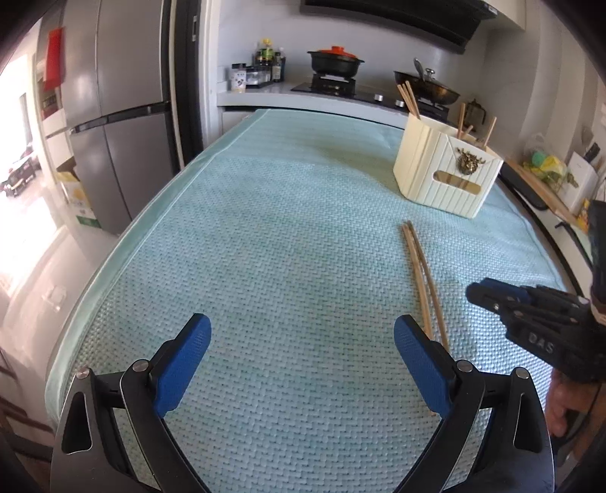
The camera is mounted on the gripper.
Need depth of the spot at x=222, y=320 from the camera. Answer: 17.9cm
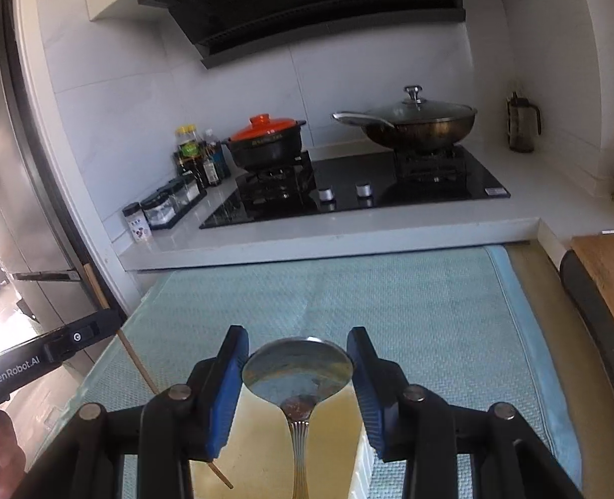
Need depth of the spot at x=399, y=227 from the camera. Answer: 56.1cm
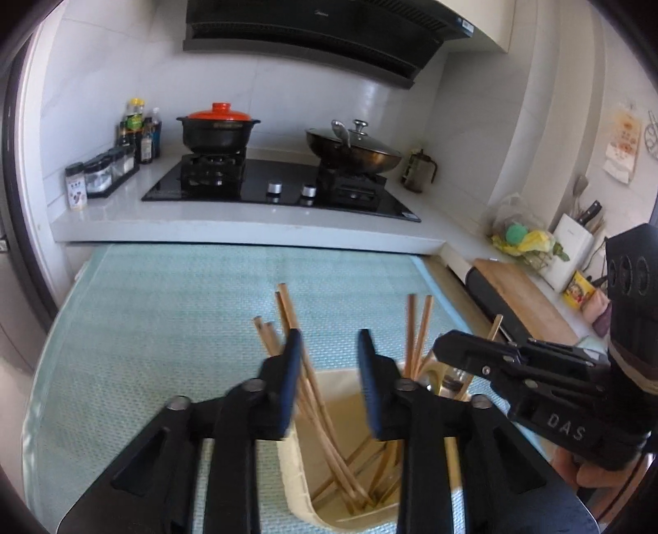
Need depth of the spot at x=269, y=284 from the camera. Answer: 43.4cm
